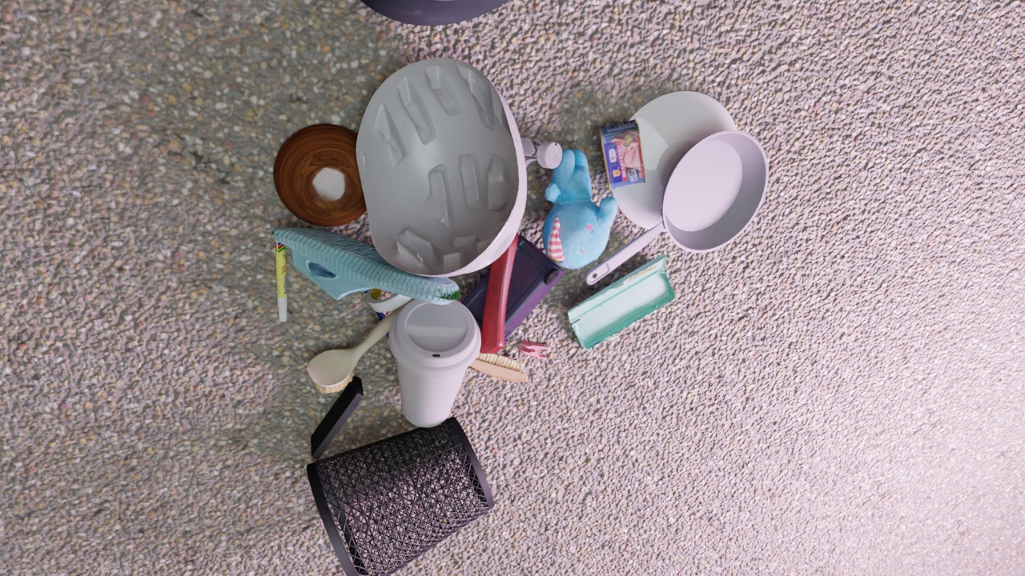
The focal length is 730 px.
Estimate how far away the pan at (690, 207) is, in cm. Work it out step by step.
Edges: (717, 132), (594, 282)
Real size across the view ≈ 30.2 cm
Size in the image = sqrt((717 - 594)^2 + (282 - 132)^2) = 194 px
Distance = focal length * real size / size in the image = 730 * 30.2 / 194 = 113.6 cm
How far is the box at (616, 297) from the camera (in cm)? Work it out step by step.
Edges: (574, 333), (667, 277)
Real size across the view ≈ 18.2 cm
Size in the image = sqrt((667 - 574)^2 + (333 - 277)^2) = 109 px
Distance = focal length * real size / size in the image = 730 * 18.2 / 109 = 121.9 cm
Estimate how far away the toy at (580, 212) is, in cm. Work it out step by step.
Edges: (584, 153), (550, 258)
Real size across the view ≈ 16.6 cm
Size in the image = sqrt((584 - 550)^2 + (258 - 153)^2) = 110 px
Distance = focal length * real size / size in the image = 730 * 16.6 / 110 = 110.2 cm
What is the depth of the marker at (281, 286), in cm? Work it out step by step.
Edges: (279, 242), (282, 322)
Real size across the view ≈ 11.7 cm
Size in the image = sqrt((282 - 279)^2 + (322 - 242)^2) = 80 px
Distance = focal length * real size / size in the image = 730 * 11.7 / 80 = 106.8 cm
